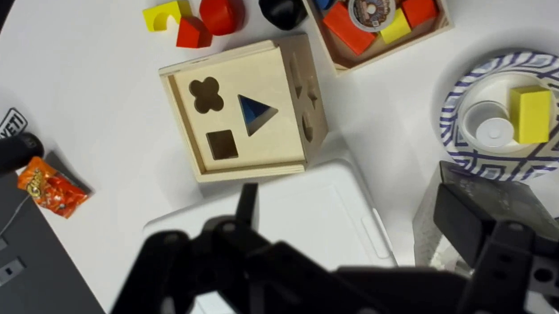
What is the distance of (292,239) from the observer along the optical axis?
16.61 inches

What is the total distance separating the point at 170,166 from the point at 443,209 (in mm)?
530

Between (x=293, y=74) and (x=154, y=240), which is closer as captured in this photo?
(x=154, y=240)

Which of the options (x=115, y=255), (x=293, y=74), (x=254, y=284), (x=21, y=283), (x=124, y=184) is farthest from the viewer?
(x=21, y=283)

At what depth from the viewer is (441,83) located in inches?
16.07

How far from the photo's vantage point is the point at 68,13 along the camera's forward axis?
54.2 centimetres

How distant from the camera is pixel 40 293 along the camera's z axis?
1.67 metres

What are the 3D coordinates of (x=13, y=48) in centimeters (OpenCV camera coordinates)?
(-48.6, -19.9, 61.0)

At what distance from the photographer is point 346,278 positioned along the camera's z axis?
0.295 feet

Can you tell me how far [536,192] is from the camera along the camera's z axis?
413 mm

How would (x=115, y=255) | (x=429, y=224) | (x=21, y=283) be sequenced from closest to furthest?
(x=429, y=224)
(x=115, y=255)
(x=21, y=283)

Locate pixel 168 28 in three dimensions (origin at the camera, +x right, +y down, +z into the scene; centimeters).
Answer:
(-16.5, -19.1, 49.2)

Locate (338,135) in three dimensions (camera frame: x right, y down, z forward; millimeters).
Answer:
(86, -32, 477)

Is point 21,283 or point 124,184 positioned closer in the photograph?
point 124,184

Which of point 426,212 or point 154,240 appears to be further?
point 426,212

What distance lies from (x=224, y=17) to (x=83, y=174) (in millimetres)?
487

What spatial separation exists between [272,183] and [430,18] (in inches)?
10.09

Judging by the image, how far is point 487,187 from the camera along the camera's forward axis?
1.261 ft

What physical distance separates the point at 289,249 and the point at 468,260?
3.22 inches

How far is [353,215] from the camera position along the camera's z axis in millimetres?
374

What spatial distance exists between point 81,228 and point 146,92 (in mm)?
411

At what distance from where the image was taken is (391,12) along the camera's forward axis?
343 mm

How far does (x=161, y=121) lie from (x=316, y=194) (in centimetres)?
32.4
